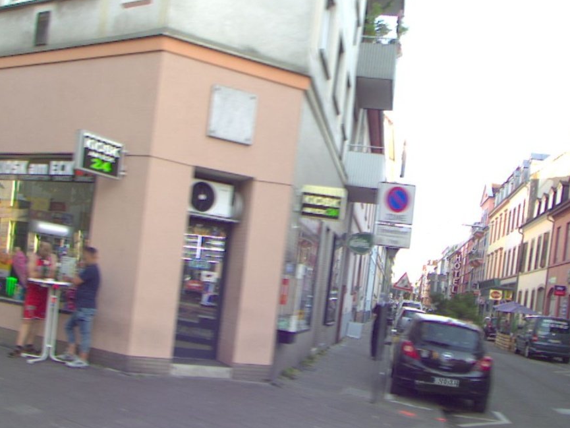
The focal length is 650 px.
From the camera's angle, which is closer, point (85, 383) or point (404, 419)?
point (85, 383)

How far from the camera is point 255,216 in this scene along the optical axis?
31.8 feet

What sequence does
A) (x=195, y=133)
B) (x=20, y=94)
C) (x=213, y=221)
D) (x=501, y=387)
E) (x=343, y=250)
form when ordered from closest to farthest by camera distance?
(x=195, y=133) → (x=213, y=221) → (x=20, y=94) → (x=501, y=387) → (x=343, y=250)

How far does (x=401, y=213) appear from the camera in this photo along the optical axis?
31.9 ft

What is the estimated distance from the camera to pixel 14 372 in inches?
316

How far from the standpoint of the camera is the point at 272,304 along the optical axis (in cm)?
977

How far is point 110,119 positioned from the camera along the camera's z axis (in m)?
9.71

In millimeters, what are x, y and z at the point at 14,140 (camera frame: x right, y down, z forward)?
(-4325, -1105, 10818)

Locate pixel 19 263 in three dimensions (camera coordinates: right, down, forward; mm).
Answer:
(-4210, 776, 10467)

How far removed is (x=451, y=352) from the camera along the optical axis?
1049 cm

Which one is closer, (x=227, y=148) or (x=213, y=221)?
(x=227, y=148)

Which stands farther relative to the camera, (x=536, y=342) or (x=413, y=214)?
(x=536, y=342)

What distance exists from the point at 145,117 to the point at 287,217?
2.44 metres

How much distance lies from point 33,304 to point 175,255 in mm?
2177

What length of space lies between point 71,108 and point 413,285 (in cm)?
1705

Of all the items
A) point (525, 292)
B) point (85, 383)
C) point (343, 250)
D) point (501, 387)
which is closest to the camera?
point (85, 383)

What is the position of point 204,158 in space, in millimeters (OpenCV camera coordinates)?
(-1132, -728, 9415)

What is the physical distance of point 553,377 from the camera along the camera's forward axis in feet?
62.1

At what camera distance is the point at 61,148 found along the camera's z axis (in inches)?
402

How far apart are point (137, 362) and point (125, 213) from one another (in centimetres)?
202

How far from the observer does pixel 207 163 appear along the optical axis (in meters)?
9.48

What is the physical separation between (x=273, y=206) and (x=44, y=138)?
148 inches

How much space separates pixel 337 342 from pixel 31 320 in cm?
1237
